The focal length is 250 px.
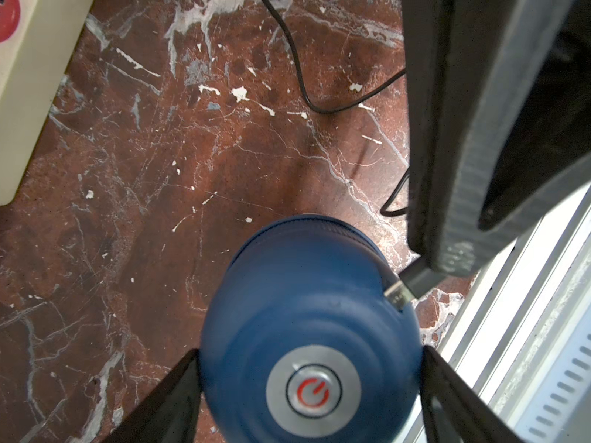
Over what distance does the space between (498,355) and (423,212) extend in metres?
0.211

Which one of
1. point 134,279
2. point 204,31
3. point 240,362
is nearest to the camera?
point 240,362

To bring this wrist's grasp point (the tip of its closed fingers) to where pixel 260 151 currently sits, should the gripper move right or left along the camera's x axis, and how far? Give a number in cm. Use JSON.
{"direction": "left", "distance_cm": 2.9}

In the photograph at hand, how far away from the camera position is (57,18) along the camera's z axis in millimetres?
156

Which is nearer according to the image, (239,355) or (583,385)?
(239,355)

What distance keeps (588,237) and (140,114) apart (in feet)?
1.136

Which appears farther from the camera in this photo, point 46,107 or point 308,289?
point 46,107

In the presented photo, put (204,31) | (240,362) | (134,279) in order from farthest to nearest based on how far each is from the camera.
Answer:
(134,279) > (204,31) > (240,362)

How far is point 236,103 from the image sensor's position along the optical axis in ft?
0.576

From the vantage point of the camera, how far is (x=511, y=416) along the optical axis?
0.201 meters

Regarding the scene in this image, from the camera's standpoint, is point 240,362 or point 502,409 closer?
point 240,362

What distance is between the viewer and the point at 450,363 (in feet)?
0.653

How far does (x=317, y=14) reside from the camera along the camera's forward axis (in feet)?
0.550

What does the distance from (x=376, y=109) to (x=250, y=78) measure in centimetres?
9.0

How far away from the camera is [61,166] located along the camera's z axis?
183 millimetres

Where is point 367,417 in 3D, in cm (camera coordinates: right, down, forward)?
(2.3, 5.7, 7.6)

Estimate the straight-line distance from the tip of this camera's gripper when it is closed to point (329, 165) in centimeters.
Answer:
12.4

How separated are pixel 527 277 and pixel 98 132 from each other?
337 millimetres

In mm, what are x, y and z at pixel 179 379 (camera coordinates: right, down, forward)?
(-34, 44, 75)

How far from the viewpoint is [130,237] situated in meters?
0.189

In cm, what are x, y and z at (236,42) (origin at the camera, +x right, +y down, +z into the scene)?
(-3.9, -11.4, 17.1)

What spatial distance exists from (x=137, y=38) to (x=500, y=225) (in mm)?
225

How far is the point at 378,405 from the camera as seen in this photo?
76mm

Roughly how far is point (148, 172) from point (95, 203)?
45 millimetres

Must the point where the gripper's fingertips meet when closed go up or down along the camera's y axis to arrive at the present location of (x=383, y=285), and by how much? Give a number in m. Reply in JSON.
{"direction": "up", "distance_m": 0.030}

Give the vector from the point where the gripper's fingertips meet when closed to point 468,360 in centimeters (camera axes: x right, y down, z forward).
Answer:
(13.9, 5.7, 10.3)

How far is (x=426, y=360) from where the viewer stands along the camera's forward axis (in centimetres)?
8.0
